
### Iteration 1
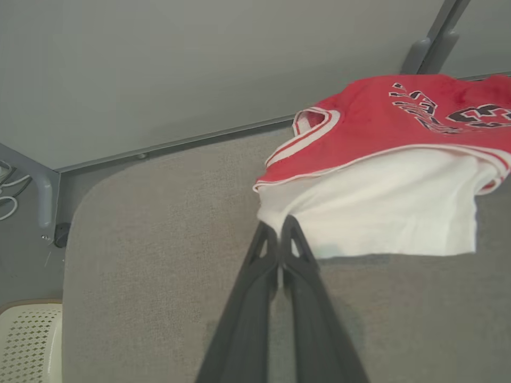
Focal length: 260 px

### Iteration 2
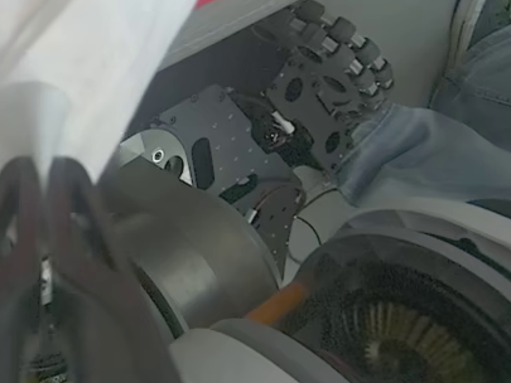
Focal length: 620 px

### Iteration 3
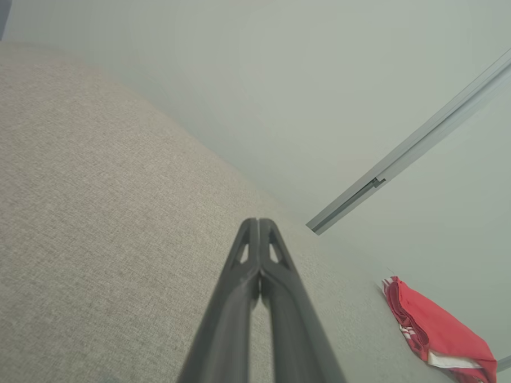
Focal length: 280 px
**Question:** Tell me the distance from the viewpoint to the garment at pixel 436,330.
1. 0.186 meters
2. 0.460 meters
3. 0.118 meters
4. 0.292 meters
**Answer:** 2

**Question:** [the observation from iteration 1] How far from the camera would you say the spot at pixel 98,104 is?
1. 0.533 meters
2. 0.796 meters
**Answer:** 1

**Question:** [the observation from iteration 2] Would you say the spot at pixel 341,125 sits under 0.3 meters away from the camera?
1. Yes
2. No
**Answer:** 2

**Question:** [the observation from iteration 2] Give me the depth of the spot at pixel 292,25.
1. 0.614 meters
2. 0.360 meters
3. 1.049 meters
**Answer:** 1

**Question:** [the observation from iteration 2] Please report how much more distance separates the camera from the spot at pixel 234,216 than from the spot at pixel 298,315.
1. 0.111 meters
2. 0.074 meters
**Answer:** 1

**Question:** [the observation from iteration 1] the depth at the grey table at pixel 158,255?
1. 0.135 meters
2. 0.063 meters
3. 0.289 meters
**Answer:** 3

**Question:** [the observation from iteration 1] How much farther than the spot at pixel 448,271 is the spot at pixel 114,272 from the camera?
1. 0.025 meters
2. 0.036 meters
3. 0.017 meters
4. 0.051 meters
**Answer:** 4

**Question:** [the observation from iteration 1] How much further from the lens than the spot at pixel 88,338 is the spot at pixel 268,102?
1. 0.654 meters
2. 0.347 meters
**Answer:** 2

